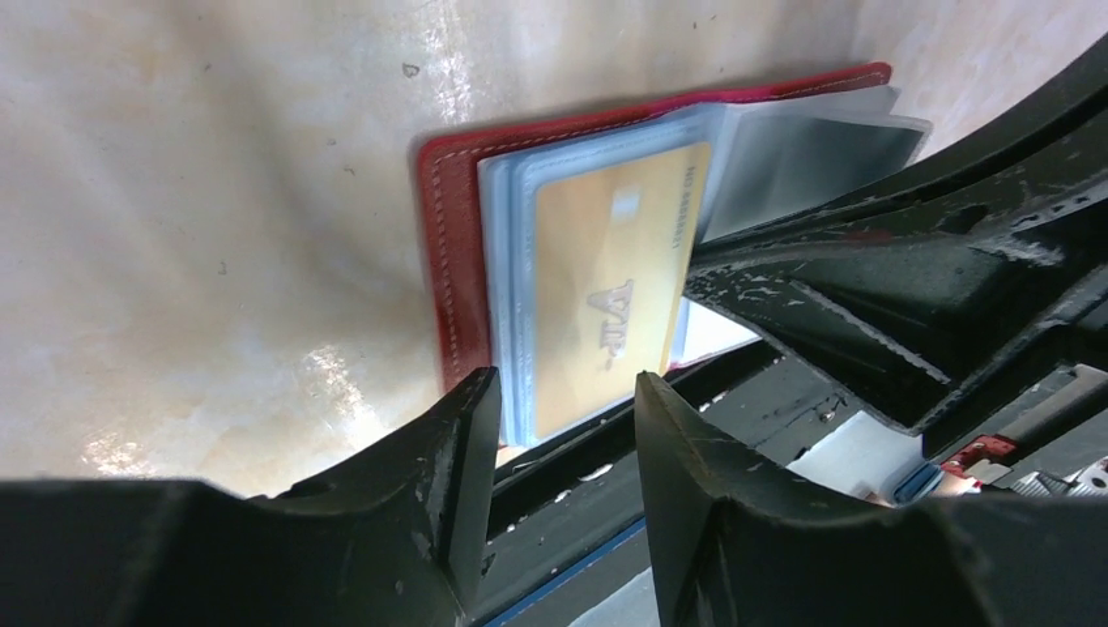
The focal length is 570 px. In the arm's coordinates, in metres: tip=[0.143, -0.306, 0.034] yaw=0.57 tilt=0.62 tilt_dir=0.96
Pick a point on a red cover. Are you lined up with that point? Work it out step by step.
Red cover: at (451, 153)
Spot straight below the gripper: (539, 361)
Offset right in the picture ~ -0.015 m
Offset up in the picture ~ 0.060 m
Picture right, in the arm's axes = (cos(yaw), sin(yaw)) = (cos(0.57), sin(0.57)) = (0.842, 0.540)
Picture up, in the arm's axes = (-sin(yaw), cos(yaw)) = (-0.540, 0.842)
Move = offset right * picture right + offset up * picture up = -0.015 * (0.842, 0.540) + 0.060 * (-0.540, 0.842) = (-0.045, 0.042) m
Target = tip + move = (0.143, -0.306) + (-0.045, 0.042) = (0.098, -0.264) m
Distance to move = sqrt((-0.045)**2 + 0.042**2) = 0.062 m
Lined up (within 0.02 m)? 0.062 >= 0.02, so no
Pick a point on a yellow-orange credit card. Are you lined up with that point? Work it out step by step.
Yellow-orange credit card: at (617, 212)
Spot straight below the gripper: (539, 361)
Offset right in the picture ~ 0.023 m
Offset up in the picture ~ 0.040 m
Picture right, in the arm's axes = (cos(yaw), sin(yaw)) = (cos(0.57), sin(0.57)) = (0.842, 0.540)
Picture up, in the arm's axes = (-sin(yaw), cos(yaw)) = (-0.540, 0.842)
Move = offset right * picture right + offset up * picture up = 0.023 * (0.842, 0.540) + 0.040 * (-0.540, 0.842) = (-0.002, 0.046) m
Target = tip + move = (0.143, -0.306) + (-0.002, 0.046) = (0.141, -0.260) m
Distance to move = sqrt((-0.002)**2 + 0.046**2) = 0.046 m
Lined up (within 0.02 m)? 0.046 >= 0.02, so no
